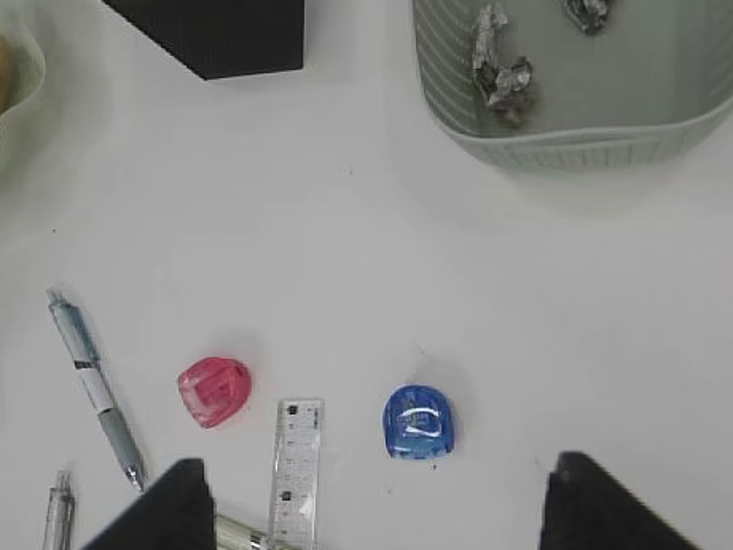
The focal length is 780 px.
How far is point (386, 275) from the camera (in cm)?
46.1
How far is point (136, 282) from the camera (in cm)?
51.3
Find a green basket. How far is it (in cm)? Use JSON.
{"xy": [635, 93], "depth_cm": 42.7}
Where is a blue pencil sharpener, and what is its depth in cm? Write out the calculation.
Position in the image: (418, 415)
Edge pixels: (418, 386), (418, 459)
Apparent span = 459 − 386 = 73 px
Actual span ≈ 4.0 cm
Distance from the camera = focal length × actual span / apparent span = 780 × 4.0 / 73 = 42.7 cm
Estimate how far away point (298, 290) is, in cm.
47.7
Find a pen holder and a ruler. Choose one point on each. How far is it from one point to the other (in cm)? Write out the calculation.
Pen holder: pixel (227, 18), depth ≈ 42.7 cm
Ruler: pixel (298, 432), depth ≈ 46.4 cm
Offset in the image plane ≈ 23.4 cm
Depth offset = 46.4 − 42.7 = 3.7 cm
Straight-line distance = √(offset in the image plane² + depth offset²) = √(23.4² + 3.7²) = 23.7 cm
